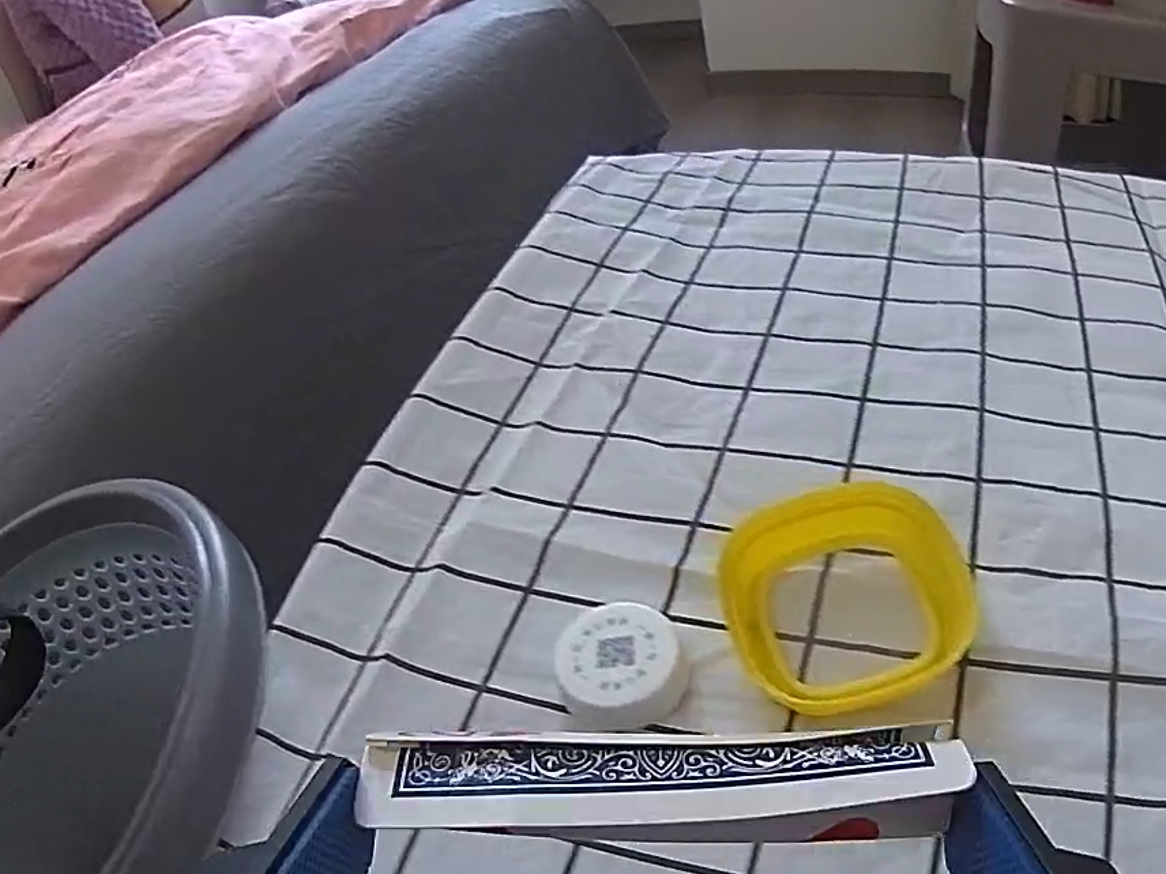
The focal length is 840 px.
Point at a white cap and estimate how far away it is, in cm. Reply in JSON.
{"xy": [623, 666], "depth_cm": 24.1}
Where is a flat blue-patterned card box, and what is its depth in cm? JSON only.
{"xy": [659, 788], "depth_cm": 10.8}
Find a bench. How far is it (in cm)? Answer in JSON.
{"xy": [1136, 400], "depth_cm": 29.8}
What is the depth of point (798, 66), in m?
1.724
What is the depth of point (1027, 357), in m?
0.325
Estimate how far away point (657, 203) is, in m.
0.453
